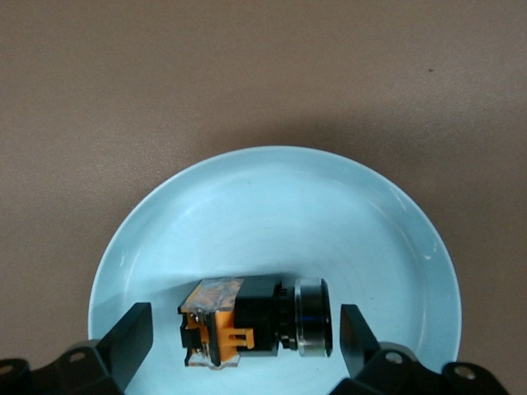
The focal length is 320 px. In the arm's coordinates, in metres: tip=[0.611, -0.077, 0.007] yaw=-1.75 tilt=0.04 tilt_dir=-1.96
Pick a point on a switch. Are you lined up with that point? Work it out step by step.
Switch: pixel (246, 322)
Going straight down, the gripper lands at: (246, 321)
Offset right in the picture ~ 0.001 m
Offset up in the picture ~ 0.012 m
Picture right, in the arm's axes = (cos(yaw), sin(yaw)) = (cos(-1.75), sin(-1.75)) = (-0.178, -0.984)
Picture up, in the arm's axes = (-sin(yaw), cos(yaw)) = (0.984, -0.178)
Move = offset right * picture right + offset up * picture up = 0.001 * (-0.178, -0.984) + 0.012 * (0.984, -0.178) = (0.012, -0.003) m
Goal = tip + move = (0.611, -0.077) + (0.012, -0.003) = (0.623, -0.080) m
Length of the move = sqrt(0.012**2 + (-0.003)**2) = 0.012 m
Lined up (within 0.02 m)? 0.012 < 0.02, so yes
